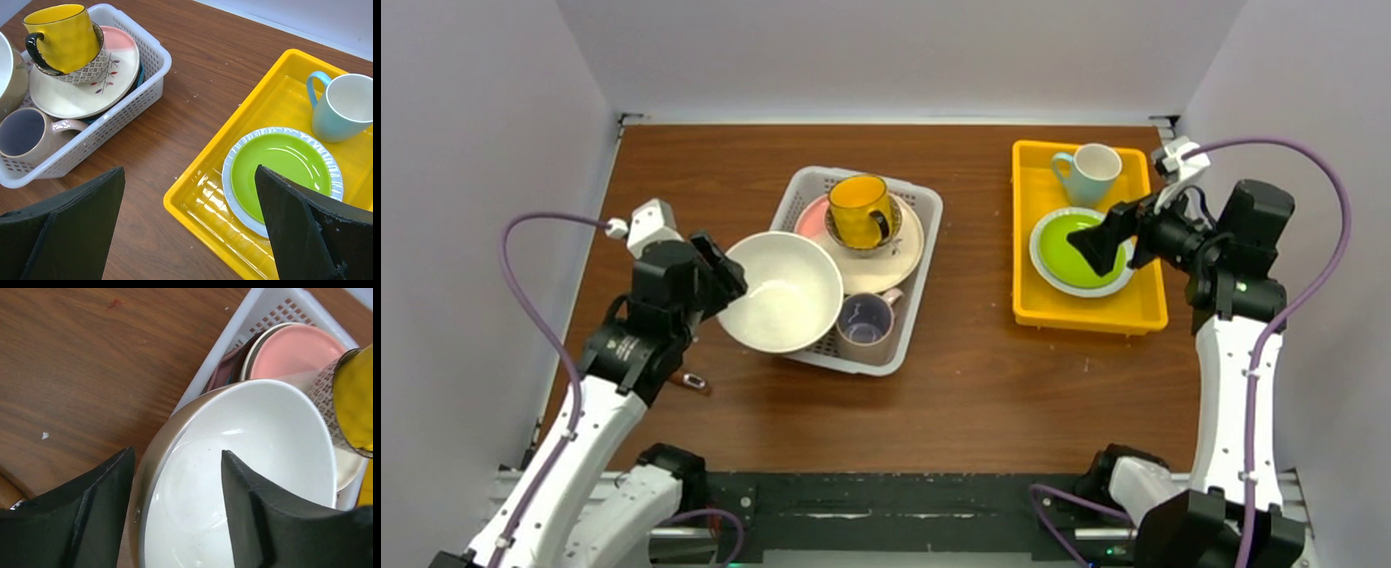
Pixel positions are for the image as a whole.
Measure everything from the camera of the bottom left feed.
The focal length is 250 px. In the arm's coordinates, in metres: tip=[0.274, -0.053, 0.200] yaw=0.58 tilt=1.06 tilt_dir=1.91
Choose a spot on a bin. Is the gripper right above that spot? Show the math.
Bin: at (270, 302)
Where the gripper would land: (123, 456)
Gap right in the picture ≈ 0.173 m
Gap up in the picture ≈ 0.211 m
Picture right, in the arm's axes = (cos(yaw), sin(yaw)) = (cos(0.58), sin(0.58)) = (0.836, 0.548)
Picture up, in the arm's axes = (-sin(yaw), cos(yaw)) = (-0.548, 0.836)
Move = gap right × picture right + gap up × picture up = 0.173 × (0.836, 0.548) + 0.211 × (-0.548, 0.836) = (0.029, 0.271) m
Target = tip + move = (0.274, -0.053) + (0.029, 0.271) = (0.303, 0.218) m
Length of the move = √(0.029² + 0.271²) = 0.273 m
Lined up (within 0.02 m)? 0.273 ≥ 0.02, so no
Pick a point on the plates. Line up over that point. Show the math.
Plates: at (297, 351)
Where the gripper would land: (123, 456)
Gap right in the picture ≈ 0.186 m
Gap up in the picture ≈ 0.130 m
Picture right, in the arm's axes = (cos(yaw), sin(yaw)) = (cos(0.58), sin(0.58)) = (0.836, 0.548)
Picture up, in the arm's axes = (-sin(yaw), cos(yaw)) = (-0.548, 0.836)
Move = gap right × picture right + gap up × picture up = 0.186 × (0.836, 0.548) + 0.130 × (-0.548, 0.836) = (0.084, 0.211) m
Target = tip + move = (0.274, -0.053) + (0.084, 0.211) = (0.358, 0.158) m
Length of the move = √(0.084² + 0.211²) = 0.227 m
Already lined up (within 0.02 m)? 0.227 ≥ 0.02, so no
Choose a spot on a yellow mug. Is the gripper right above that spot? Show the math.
Yellow mug: at (368, 396)
Where the gripper would land: (123, 456)
Gap right in the picture ≈ 0.175 m
Gap up in the picture ≈ 0.052 m
Picture right, in the arm's axes = (cos(yaw), sin(yaw)) = (cos(0.58), sin(0.58)) = (0.836, 0.548)
Picture up, in the arm's axes = (-sin(yaw), cos(yaw)) = (-0.548, 0.836)
Move = gap right × picture right + gap up × picture up = 0.175 × (0.836, 0.548) + 0.052 × (-0.548, 0.836) = (0.118, 0.139) m
Target = tip + move = (0.274, -0.053) + (0.118, 0.139) = (0.392, 0.086) m
Length of the move = √(0.118² + 0.139²) = 0.182 m
Lined up (within 0.02 m)? 0.182 ≥ 0.02, so no
